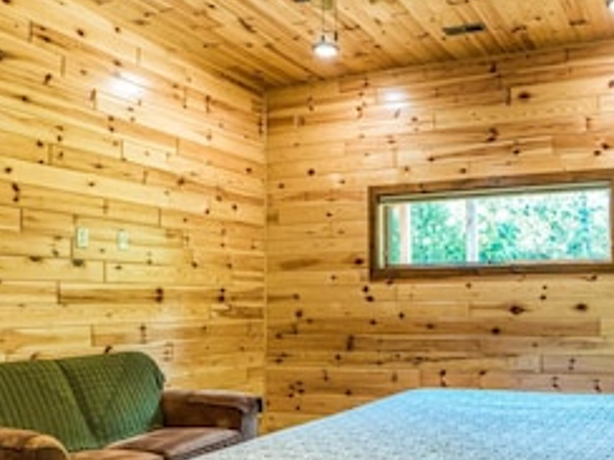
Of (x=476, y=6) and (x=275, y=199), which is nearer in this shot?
(x=476, y=6)

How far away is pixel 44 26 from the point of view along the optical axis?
13.4 ft

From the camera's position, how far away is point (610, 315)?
4.08 m

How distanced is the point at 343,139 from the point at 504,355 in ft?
6.44

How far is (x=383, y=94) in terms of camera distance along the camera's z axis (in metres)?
5.07

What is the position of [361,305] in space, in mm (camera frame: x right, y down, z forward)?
(416, 549, 4973)

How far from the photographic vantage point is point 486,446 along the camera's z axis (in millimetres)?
2066

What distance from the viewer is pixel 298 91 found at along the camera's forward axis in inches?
215

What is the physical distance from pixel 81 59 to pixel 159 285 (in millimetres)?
1356

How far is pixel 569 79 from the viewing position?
4403 mm

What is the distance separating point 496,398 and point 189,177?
2.69 metres

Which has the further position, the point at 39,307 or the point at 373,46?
the point at 373,46

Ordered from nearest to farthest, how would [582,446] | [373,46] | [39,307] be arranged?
[582,446], [39,307], [373,46]

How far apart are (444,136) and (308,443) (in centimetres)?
308

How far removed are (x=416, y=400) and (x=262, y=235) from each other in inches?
106

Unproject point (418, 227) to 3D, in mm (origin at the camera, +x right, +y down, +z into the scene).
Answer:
(834, -11, 4982)

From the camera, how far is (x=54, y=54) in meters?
4.11

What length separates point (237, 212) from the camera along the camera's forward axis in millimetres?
5274

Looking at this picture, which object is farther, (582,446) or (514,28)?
(514,28)

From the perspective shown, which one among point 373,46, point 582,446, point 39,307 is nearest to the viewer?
point 582,446

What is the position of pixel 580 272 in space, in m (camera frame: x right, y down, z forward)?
(1.76, 0.27, 4.21)

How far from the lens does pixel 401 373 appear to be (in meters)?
4.75

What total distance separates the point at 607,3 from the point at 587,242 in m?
1.44
